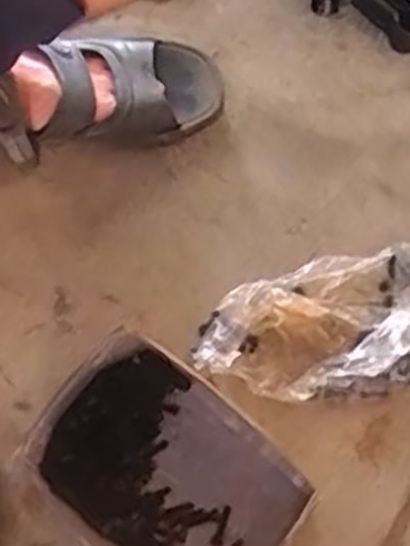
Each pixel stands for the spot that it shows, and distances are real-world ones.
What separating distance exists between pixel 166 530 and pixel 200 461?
5.9 centimetres

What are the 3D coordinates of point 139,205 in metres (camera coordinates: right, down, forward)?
(-0.062, -0.064, 0.754)

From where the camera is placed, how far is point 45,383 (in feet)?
2.33

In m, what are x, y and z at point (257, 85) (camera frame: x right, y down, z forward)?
(0.053, -0.190, 0.789)

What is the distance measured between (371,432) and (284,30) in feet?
1.33

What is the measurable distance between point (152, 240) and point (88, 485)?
0.720 feet

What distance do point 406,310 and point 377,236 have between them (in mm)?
76

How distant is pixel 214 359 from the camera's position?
68.7cm

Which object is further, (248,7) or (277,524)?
(248,7)

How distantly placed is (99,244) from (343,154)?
249 millimetres

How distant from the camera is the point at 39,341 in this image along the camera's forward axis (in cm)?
72.0

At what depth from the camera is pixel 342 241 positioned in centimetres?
72.9

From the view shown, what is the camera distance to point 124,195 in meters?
0.76

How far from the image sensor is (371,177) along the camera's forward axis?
755 mm

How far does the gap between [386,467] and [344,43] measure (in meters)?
0.41

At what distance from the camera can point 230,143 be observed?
0.77 meters

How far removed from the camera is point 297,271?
0.71 m

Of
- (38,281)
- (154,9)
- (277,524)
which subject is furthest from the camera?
(154,9)

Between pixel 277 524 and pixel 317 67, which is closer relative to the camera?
pixel 277 524

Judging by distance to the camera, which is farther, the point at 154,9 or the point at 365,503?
the point at 154,9

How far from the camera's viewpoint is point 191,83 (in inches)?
30.06

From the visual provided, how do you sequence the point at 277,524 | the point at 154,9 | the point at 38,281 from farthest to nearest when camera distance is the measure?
the point at 154,9, the point at 38,281, the point at 277,524

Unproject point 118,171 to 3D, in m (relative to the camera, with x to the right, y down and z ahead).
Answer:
(-0.082, -0.098, 0.762)
